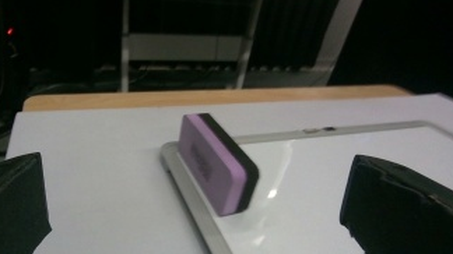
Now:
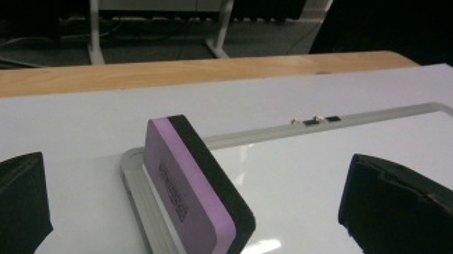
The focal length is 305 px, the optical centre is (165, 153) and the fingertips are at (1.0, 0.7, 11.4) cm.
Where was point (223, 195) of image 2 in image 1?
[236, 155]
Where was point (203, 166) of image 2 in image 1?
[222, 140]
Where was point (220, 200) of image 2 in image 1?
[234, 158]
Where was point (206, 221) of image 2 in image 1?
[225, 170]
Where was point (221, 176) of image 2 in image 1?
[235, 145]
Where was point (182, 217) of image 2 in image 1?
[208, 177]
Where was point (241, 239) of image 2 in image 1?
[250, 183]
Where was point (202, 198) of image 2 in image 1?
[222, 157]
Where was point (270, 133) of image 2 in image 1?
[277, 136]
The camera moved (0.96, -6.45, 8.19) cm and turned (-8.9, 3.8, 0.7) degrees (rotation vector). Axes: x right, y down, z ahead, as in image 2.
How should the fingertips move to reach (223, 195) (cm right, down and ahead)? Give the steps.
Same point in image 1: (236, 155)
Lens distortion: small
With the camera's turn undone = (236, 155) rotated by (8.9, -3.8, -0.7) degrees = (215, 107)
Shift in y = 107 − 195 = -88 px
Pixels from centre = 107 − 153 = -46 px
Depth = (focal length × move down − pixels from centre × move ahead) ÷ shift = (305 × (-6.45) − (-46) × 8.19) ÷ (-88) = (-1967.25 − (-376.74)) ÷ (-88) = -1590.51 ÷ (-88) = 18.1 cm
Right of the camera = (x − centre x) × depth ÷ focal length = (223 − 165) × 18.1 ÷ 305 = 3.4 cm
Down from the camera = (y − centre y) × depth ÷ focal length = (195 − 153) × 18.1 ÷ 305 = 2.5 cm
Offset = (right, down, depth) − fingertips = (3.4, 2.5, 18.1) − (1.0, 0.7, 11.4) = (2.4, 1.8, 6.7) cm
If I closed now, would that point be between the fingertips? no
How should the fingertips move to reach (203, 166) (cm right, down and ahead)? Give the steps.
Same point in image 1: (222, 140)
Lens distortion: small
With the camera's turn undone = (222, 140) rotated by (8.9, -3.8, -0.7) degrees = (202, 92)
Shift in y = 92 − 166 = -74 px
Pixels from centre = 92 − 153 = -61 px
Depth = (focal length × move down − pixels from centre × move ahead) ÷ shift = (305 × (-6.45) − (-61) × 8.19) ÷ (-74) = (-1967.25 − (-499.59)) ÷ (-74) = -1467.66 ÷ (-74) = 19.8 cm
Right of the camera = (x − centre x) × depth ÷ focal length = (203 − 165) × 19.8 ÷ 305 = 2.5 cm
Down from the camera = (y − centre y) × depth ÷ focal length = (166 − 153) × 19.8 ÷ 305 = 0.8 cm
Offset = (right, down, depth) − fingertips = (2.5, 0.8, 19.8) − (1.0, 0.7, 11.4) = (1.5, 0.1, 8.4) cm
If I closed now, would that point be between the fingertips? no
